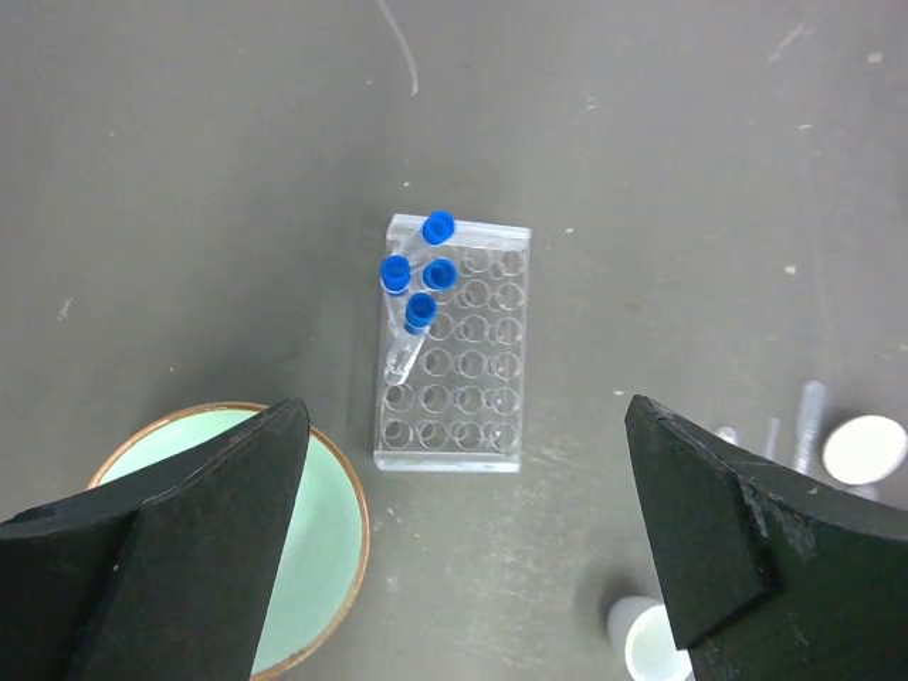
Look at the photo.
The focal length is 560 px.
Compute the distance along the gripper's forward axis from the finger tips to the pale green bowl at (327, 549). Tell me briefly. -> Close to 13mm.
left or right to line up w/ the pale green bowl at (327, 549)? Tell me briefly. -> Going by the photo, left.
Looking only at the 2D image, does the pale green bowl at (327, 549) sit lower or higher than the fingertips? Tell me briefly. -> The pale green bowl at (327, 549) is lower in the 2D image.
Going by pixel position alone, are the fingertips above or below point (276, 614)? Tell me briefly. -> The fingertips appear above point (276, 614) in the photo.
